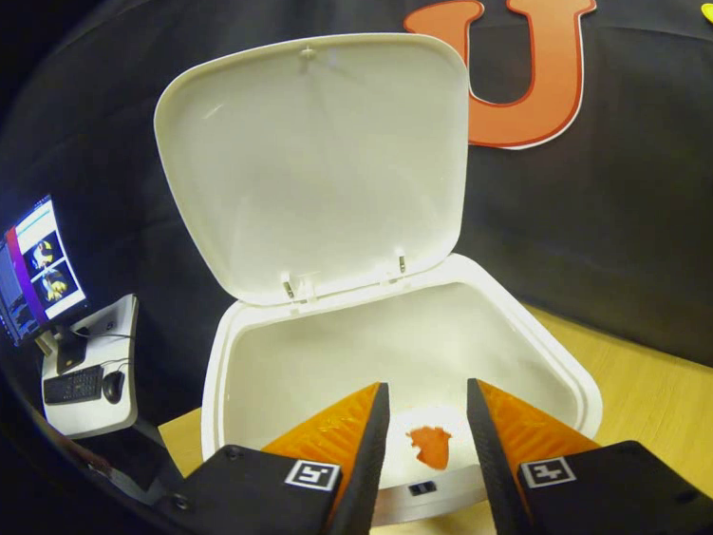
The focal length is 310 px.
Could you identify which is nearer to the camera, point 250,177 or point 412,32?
point 250,177

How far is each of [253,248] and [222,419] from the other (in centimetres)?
12.3

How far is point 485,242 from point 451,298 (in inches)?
11.35

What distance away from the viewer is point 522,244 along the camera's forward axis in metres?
0.41

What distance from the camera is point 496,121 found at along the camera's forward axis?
35.0cm

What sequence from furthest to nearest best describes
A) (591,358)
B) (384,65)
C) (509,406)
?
1. (591,358)
2. (384,65)
3. (509,406)

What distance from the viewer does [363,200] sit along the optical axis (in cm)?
19.4

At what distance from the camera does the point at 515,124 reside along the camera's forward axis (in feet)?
1.08

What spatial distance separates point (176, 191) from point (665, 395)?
61.4 cm

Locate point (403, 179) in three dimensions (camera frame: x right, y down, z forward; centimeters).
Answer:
(2.9, -6.6, 19.1)

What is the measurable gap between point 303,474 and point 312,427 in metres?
0.04

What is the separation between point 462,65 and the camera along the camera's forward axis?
0.472 ft

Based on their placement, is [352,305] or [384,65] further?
[352,305]

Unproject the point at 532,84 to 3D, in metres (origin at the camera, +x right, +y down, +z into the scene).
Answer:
(0.210, -0.274, 0.278)

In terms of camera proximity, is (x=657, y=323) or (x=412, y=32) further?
(x=412, y=32)

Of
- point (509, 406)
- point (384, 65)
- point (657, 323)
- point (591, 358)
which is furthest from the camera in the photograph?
point (591, 358)

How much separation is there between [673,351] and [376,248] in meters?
0.50

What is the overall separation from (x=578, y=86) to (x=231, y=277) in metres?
0.43

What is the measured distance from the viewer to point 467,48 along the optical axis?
0.33 m

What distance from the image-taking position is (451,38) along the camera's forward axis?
1.098ft

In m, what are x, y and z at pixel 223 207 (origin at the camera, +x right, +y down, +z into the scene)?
(-0.086, -0.041, 0.177)

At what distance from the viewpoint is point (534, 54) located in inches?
9.92

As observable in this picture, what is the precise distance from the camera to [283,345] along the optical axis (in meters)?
0.23
